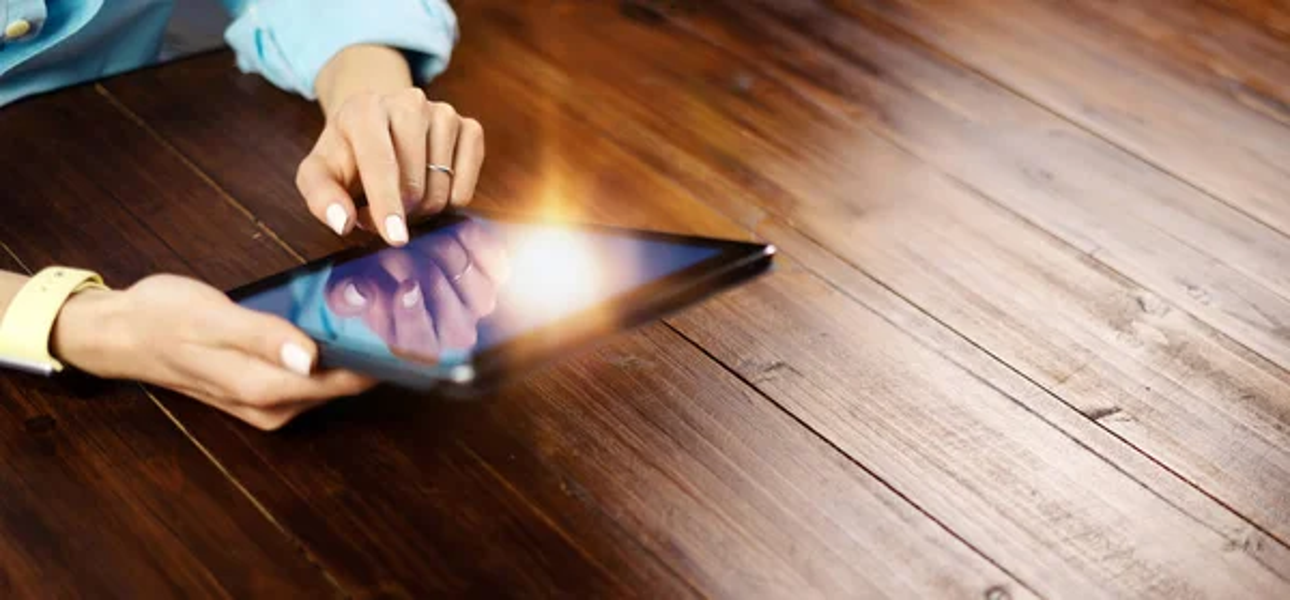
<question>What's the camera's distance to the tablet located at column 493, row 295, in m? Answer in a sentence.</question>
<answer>The tablet located at column 493, row 295 sits 0.951 meters from the camera.</answer>
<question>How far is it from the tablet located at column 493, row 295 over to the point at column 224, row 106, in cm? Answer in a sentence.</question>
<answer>The 3D distance between the tablet located at column 493, row 295 and the point at column 224, row 106 comes to 34.2 centimeters.</answer>
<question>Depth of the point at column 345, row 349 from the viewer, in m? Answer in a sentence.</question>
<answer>The point at column 345, row 349 lies at roughly 0.902 meters from the camera.</answer>
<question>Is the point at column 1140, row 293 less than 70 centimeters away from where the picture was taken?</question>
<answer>no</answer>
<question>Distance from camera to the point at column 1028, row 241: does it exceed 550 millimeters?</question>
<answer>yes</answer>
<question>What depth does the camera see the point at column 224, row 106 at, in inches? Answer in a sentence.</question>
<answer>In camera coordinates, the point at column 224, row 106 has a depth of 47.5 inches.</answer>
